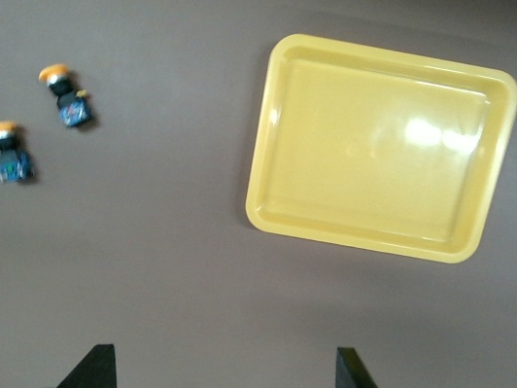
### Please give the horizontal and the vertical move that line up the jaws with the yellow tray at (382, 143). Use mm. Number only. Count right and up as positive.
[196, 122]

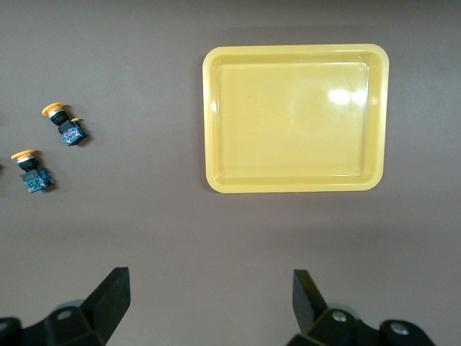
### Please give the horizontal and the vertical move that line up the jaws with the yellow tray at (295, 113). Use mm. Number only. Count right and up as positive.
[136, 132]

